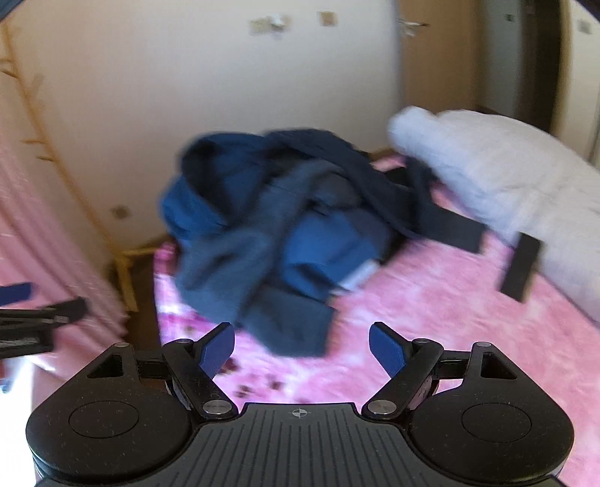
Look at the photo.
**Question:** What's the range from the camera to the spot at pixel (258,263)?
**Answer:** 20.2 inches

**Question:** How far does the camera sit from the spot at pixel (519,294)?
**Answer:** 18.8 inches

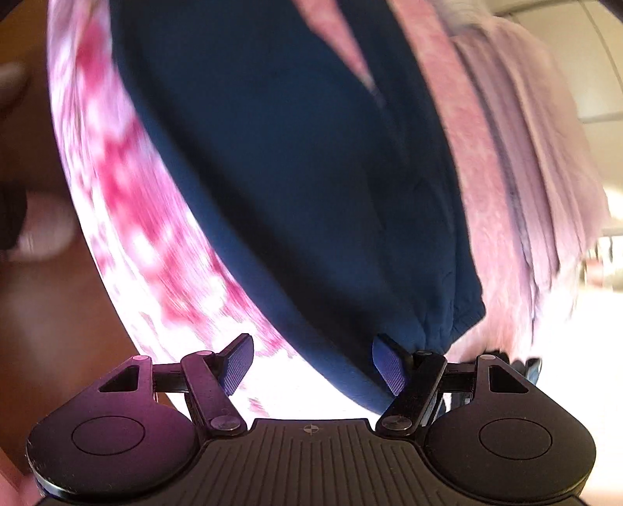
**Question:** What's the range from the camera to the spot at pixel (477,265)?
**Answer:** 17.9 inches

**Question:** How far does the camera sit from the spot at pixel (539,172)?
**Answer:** 21.7 inches

